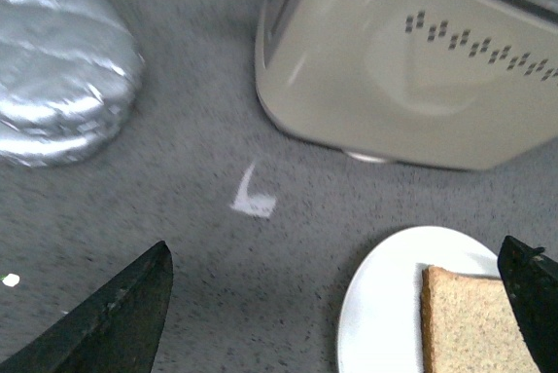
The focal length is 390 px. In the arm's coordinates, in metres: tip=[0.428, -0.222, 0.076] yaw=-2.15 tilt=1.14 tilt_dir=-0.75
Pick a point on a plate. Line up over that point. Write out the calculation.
Plate: at (379, 344)
Going straight down, the gripper lands at: (204, 357)
Error right in the image ≈ 0.117 m
Error up in the image ≈ 0.016 m
Image right, in the arm's axes = (cos(yaw), sin(yaw)) = (cos(-2.15), sin(-2.15)) = (-0.547, -0.837)
Image up, in the arm's axes = (-sin(yaw), cos(yaw)) = (0.837, -0.547)
Move = error right * image right + error up * image up = 0.117 * (-0.547, -0.837) + 0.016 * (0.837, -0.547) = (-0.051, -0.107) m
New position = tip + move = (0.428, -0.222) + (-0.051, -0.107) = (0.377, -0.329) m
Distance to move = sqrt((-0.051)^2 + (-0.107)^2) = 0.119 m
Lined up to begin with (within 0.02 m)? 0.119 >= 0.02, so no
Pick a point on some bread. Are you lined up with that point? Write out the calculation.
Bread: at (479, 365)
Going straight down, the gripper lands at: (204, 357)
Error right in the image ≈ 0.193 m
Error up in the image ≈ 0.005 m (as if seen from straight overhead; perspective puts the point's pixel below the landing spot)
Image right, in the arm's axes = (cos(yaw), sin(yaw)) = (cos(-2.15), sin(-2.15)) = (-0.547, -0.837)
Image up, in the arm's axes = (-sin(yaw), cos(yaw)) = (0.837, -0.547)
Move = error right * image right + error up * image up = 0.193 * (-0.547, -0.837) + 0.005 * (0.837, -0.547) = (-0.101, -0.164) m
New position = tip + move = (0.428, -0.222) + (-0.101, -0.164) = (0.327, -0.386) m
Distance to move = sqrt((-0.101)^2 + (-0.164)^2) = 0.193 m
Lined up (within 0.02 m)? 0.193 >= 0.02, so no
